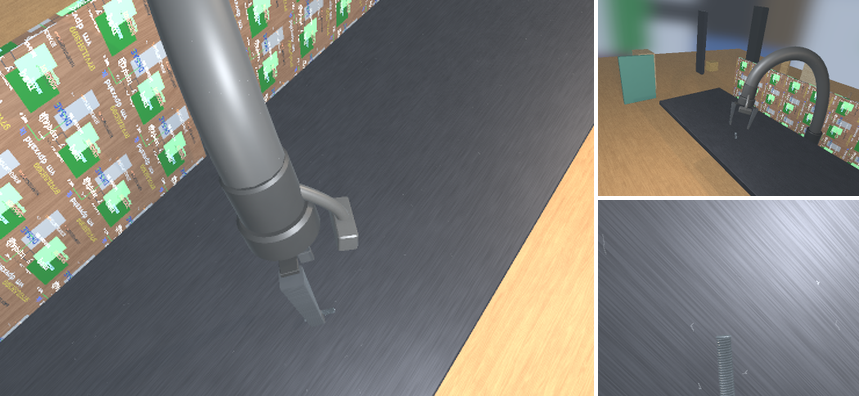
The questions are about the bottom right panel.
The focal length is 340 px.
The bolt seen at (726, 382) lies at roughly 6.5 inches from the camera.
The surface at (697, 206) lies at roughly 6.9 inches from the camera.
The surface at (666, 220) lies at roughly 6.8 inches from the camera.
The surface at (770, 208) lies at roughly 7.1 inches from the camera.
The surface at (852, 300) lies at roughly 7.2 inches from the camera.
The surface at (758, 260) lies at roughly 7.0 inches from the camera.
